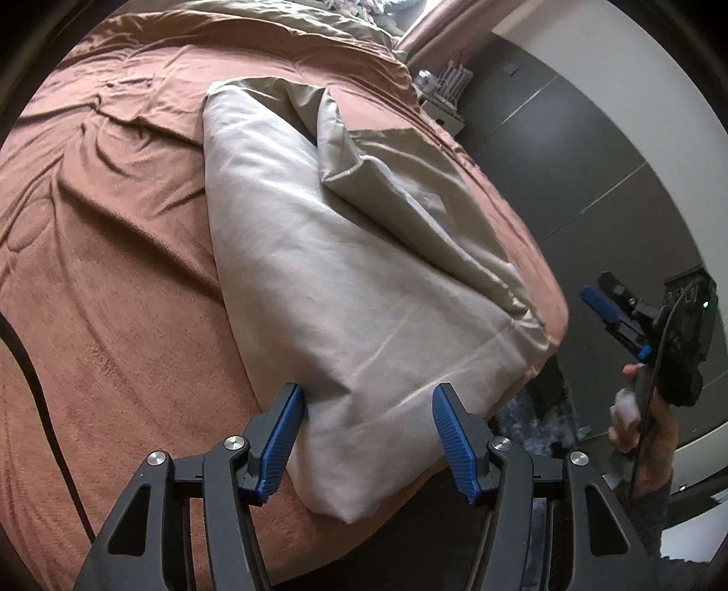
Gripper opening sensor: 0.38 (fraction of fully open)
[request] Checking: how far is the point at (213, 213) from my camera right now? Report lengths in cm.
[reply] 14.3
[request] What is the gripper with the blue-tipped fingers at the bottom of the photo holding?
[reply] It doesn't appear to be gripping anything, though its open fingers are over or close to the beige cloth.
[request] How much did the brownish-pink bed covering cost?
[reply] I can't tell its price from the photo.
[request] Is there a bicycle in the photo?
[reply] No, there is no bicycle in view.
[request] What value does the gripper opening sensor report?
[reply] The gripper opening sensor reports 0.38 of fully open.
